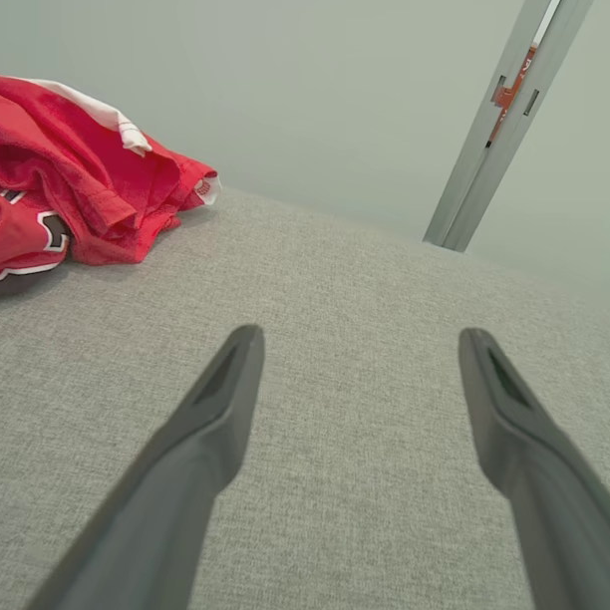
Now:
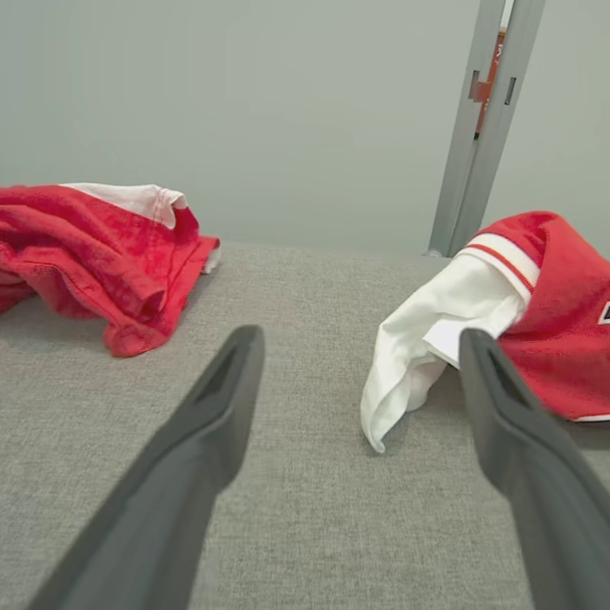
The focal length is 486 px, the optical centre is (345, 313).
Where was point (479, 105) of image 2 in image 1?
[499, 110]
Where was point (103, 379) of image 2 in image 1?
[101, 286]
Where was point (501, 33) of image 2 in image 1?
[532, 49]
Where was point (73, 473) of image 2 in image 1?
[62, 364]
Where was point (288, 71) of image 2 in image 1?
[322, 37]
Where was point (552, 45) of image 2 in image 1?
[579, 68]
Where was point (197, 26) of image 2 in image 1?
out of view
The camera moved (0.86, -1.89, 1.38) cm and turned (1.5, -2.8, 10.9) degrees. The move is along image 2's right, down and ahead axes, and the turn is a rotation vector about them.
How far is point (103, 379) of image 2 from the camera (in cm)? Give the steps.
In image 1: (101, 286)
Lens distortion: small
Without the rotation = (101, 286) rotated by (-1.5, 2.8, -10.9) degrees = (130, 342)
Parallax in y = 342 − 379 = -37 px
Pixels from centre = 342 − 313 = 29 px
Depth = (focal length × move down − pixels from centre × move ahead) ÷ parallax = (486 × (-1.89) − 29 × 1.38) ÷ (-37) = (-918.54 − 40.02) ÷ (-37) = -958.56 ÷ (-37) = 25.9 cm
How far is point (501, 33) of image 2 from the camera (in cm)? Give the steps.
In image 1: (532, 49)
Lens distortion: small
Without the rotation = (532, 49) rotated by (-1.5, 2.8, -10.9) degrees = (504, 28)
Parallax in y = 28 − 33 = -5 px, too small to triangulate
Depth by eye ≈ 61.3 cm
